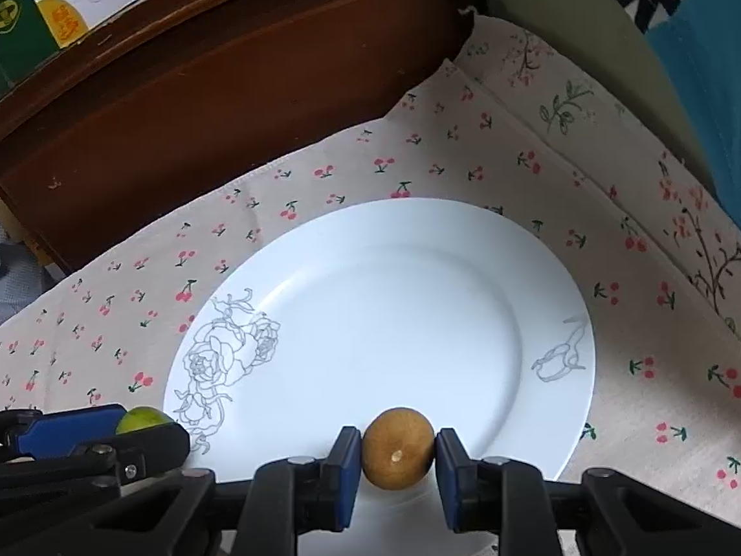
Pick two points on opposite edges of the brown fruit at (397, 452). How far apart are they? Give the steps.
True size ≈ 2.6 cm
Endpoints: (395, 490), (400, 407)
Size in the image = √((400 − 395)² + (490 − 407)²) = 83 px
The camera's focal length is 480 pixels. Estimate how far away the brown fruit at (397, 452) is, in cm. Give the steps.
Distance = focal length × true size / size in the image = 480 × 2.6 / 83 = 15.0 cm
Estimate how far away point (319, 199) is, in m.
0.316
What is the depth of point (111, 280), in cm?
32.8
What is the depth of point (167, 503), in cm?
8.2
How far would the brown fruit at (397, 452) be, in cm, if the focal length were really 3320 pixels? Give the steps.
Distance = focal length × true size / size in the image = 3320 × 2.6 / 83 = 104.0 cm
